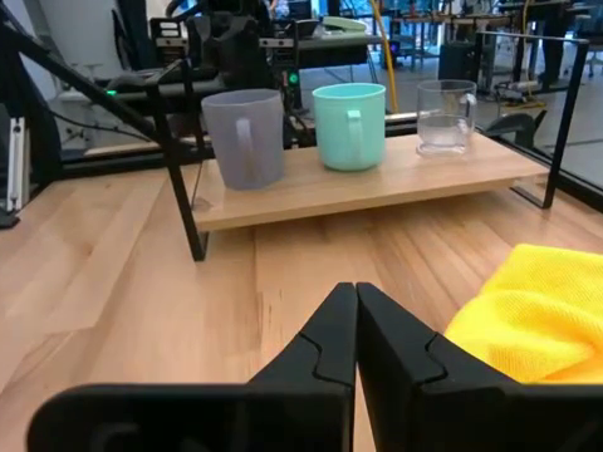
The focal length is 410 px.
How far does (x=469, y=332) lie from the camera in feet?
0.786

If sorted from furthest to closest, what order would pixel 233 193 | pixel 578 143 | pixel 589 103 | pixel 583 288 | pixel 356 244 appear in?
1. pixel 589 103
2. pixel 578 143
3. pixel 233 193
4. pixel 356 244
5. pixel 583 288

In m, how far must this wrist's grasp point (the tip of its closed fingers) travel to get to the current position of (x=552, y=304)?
0.207

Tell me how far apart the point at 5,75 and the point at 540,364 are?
0.759 m

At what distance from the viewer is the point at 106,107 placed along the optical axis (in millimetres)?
658

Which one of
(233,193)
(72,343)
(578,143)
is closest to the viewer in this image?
(72,343)

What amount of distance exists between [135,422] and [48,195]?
0.717 metres

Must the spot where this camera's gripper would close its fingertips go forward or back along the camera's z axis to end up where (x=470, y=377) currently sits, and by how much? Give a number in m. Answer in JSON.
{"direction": "back", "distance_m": 0.050}

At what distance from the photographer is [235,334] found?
32.3 centimetres

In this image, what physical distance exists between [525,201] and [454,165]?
96 mm

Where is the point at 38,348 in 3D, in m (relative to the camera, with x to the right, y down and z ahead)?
(-0.211, 0.098, 0.332)

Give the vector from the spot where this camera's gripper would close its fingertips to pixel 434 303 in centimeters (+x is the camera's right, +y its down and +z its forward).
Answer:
(9.5, 4.5, 22.5)

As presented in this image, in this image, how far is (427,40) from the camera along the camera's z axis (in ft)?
16.531

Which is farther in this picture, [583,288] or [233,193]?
[233,193]

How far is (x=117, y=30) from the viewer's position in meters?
4.565

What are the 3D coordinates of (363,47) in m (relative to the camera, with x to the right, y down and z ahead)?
(0.170, -0.487, 1.097)

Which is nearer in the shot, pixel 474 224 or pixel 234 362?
pixel 234 362

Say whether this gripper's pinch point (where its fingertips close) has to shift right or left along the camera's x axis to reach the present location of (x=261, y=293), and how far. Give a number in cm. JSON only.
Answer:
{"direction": "left", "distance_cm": 5.1}

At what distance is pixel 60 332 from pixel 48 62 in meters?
0.464

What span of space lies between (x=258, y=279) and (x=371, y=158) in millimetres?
201

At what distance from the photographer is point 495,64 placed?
4511 mm

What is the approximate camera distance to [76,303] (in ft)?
1.258

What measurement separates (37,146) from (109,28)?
15.376 feet

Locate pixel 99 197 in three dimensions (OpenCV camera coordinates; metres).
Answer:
(-0.298, -0.042, 0.613)

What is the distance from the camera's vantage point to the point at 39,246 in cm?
49.2

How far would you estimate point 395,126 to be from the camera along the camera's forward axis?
789mm

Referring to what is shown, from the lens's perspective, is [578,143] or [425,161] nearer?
[425,161]
